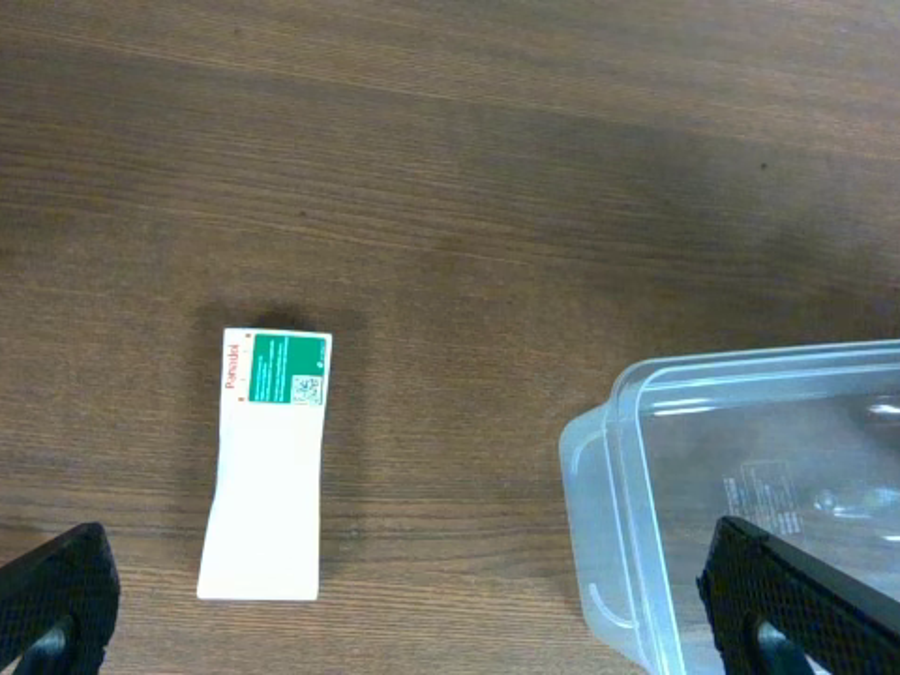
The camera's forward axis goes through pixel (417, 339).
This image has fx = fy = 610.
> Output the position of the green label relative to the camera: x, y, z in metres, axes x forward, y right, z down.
(0.287, -0.060, 0.008)
